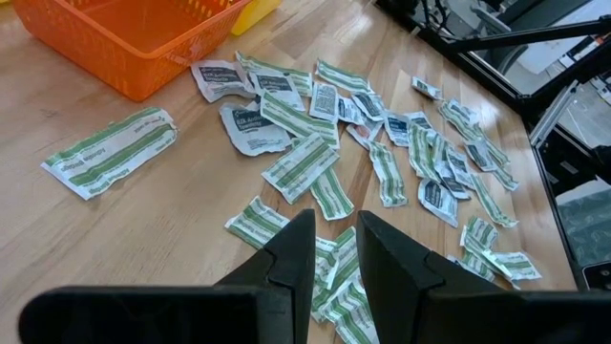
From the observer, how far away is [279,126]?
0.292 metres

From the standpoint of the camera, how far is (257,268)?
0.214ft

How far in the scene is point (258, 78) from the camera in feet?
1.038

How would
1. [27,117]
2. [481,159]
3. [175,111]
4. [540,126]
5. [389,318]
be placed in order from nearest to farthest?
[389,318] < [27,117] < [175,111] < [481,159] < [540,126]

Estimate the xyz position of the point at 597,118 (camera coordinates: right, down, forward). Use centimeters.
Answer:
(381.5, -74.5, 403.0)

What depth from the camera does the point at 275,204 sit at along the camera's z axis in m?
0.244

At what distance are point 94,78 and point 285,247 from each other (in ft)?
0.770

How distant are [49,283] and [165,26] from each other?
0.790ft

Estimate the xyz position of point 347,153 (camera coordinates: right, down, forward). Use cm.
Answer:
(4.1, -2.2, 32.2)

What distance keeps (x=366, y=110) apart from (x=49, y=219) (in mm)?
319

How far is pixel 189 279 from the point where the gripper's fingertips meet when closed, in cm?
11.9

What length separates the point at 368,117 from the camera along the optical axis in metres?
0.375

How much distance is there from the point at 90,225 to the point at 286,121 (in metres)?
0.181

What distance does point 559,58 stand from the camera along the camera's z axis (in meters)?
3.365

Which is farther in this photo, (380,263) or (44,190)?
(44,190)

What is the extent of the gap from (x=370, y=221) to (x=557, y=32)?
2.383 feet

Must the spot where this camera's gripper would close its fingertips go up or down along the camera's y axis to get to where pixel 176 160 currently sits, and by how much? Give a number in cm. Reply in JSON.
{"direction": "up", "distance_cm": 3.0}

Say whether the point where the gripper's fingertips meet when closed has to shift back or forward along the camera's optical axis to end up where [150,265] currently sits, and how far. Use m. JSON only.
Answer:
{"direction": "forward", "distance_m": 0.069}

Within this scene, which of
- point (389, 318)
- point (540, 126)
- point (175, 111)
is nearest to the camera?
point (389, 318)

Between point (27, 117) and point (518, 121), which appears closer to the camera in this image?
point (27, 117)

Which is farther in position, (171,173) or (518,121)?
(518,121)

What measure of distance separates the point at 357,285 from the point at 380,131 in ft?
0.668

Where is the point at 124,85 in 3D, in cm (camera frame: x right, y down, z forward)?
(-13.0, -6.3, 21.8)

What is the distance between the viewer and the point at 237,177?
0.241 metres

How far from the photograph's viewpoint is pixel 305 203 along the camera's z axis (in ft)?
0.850

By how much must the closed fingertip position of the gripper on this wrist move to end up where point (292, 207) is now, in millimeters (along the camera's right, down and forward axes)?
(-22, 8, 140)

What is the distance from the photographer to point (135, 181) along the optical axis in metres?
0.201
